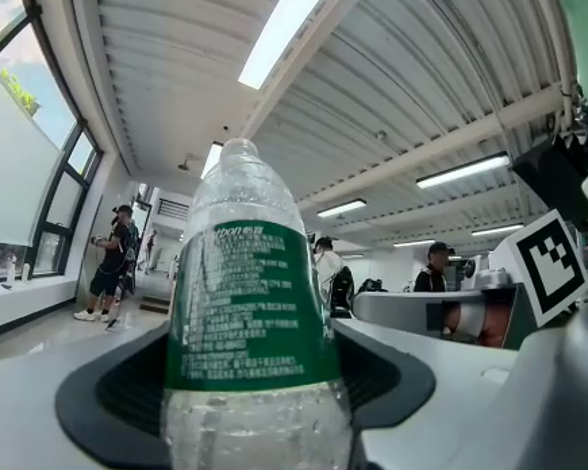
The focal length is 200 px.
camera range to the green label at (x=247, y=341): 0.07 m
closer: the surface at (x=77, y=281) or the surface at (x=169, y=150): The surface at (x=77, y=281)
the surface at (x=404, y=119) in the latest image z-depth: 1.97 m
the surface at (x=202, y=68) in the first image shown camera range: 1.45 m
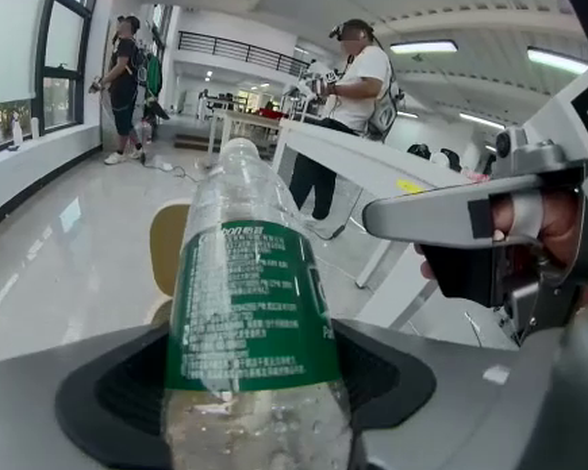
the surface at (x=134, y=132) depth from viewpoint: 1.75 m
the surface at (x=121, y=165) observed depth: 1.63 m
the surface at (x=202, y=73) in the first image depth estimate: 1.51 m
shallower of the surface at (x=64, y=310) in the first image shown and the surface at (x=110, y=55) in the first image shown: The surface at (x=110, y=55) in the first image shown
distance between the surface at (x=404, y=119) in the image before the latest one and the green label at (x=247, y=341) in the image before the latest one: 2.60 m
